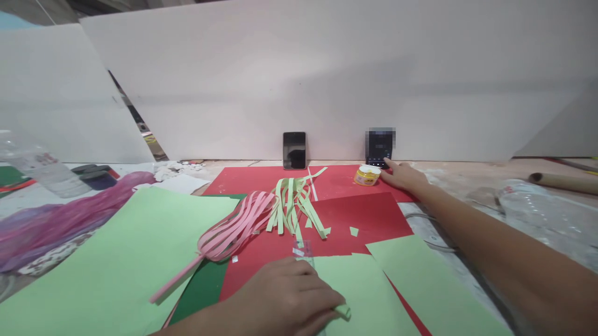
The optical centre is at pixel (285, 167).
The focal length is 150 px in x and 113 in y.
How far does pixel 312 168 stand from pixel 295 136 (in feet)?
0.51

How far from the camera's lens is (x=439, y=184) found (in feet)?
1.32

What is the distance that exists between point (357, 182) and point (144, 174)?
0.60 meters

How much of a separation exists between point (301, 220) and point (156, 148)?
2.055ft

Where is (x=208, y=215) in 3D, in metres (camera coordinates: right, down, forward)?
(-0.166, 0.138, 0.319)

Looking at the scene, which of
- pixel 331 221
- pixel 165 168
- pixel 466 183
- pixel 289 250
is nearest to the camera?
pixel 289 250

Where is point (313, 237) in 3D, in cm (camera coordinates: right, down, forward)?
(5.1, 17.0, 26.8)

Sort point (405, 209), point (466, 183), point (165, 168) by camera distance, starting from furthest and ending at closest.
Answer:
point (165, 168), point (466, 183), point (405, 209)

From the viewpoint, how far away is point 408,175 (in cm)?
36.9

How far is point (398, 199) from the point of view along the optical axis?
0.35m

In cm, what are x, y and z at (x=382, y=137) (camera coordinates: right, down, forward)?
(30.3, -12.4, 46.1)

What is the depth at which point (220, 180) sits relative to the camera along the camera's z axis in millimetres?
455

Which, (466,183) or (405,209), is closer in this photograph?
(405,209)

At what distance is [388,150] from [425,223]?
0.28 meters

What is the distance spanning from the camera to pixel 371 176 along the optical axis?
38.2 centimetres

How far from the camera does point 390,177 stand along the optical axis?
0.40 m

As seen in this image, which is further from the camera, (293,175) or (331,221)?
(293,175)

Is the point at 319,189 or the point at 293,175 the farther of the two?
the point at 293,175

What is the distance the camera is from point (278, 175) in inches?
18.72

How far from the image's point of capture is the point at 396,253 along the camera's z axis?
0.747ft

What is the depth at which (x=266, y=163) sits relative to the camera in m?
0.56

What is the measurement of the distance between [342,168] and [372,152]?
113 mm

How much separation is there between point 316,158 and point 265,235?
15.33 inches
